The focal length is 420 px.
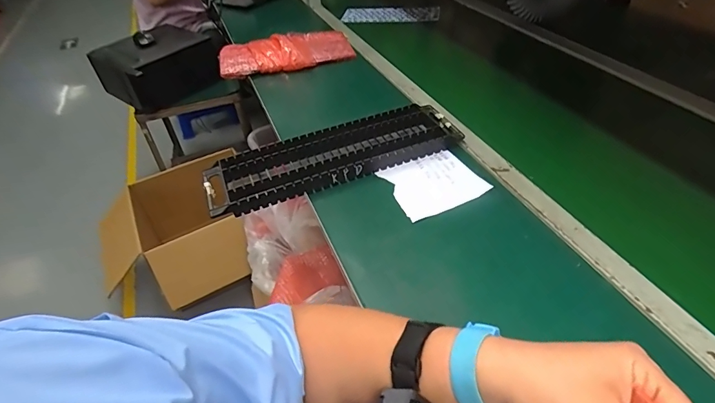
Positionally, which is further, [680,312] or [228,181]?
[228,181]

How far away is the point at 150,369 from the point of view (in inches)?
9.38

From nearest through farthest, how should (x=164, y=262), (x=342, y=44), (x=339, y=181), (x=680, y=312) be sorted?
(x=680, y=312), (x=339, y=181), (x=342, y=44), (x=164, y=262)

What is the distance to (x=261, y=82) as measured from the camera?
3.587ft

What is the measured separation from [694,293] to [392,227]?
1145 mm

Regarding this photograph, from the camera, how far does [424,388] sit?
30.2 centimetres

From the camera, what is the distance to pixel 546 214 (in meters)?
0.627

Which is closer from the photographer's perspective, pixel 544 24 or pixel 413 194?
pixel 413 194

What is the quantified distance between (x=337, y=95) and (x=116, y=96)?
1.134 metres

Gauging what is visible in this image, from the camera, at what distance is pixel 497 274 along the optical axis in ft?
1.907

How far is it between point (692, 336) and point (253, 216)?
932 millimetres

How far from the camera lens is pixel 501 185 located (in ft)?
2.240

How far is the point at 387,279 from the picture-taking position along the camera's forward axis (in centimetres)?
57.8

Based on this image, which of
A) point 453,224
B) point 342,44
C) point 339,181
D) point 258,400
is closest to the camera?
point 258,400

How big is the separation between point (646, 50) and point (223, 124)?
1.818m

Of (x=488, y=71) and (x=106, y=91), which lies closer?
(x=488, y=71)

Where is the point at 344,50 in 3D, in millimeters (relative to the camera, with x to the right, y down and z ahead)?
(-36, -415, 1154)

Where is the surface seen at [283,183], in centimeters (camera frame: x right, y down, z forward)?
(-12.3, -3.1, 69.9)

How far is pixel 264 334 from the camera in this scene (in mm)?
345

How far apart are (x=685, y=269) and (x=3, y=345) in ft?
5.083

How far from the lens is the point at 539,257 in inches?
22.85

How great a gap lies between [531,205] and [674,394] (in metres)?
0.435

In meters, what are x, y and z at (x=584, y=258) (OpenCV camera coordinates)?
(0.306, 0.076, 0.565)
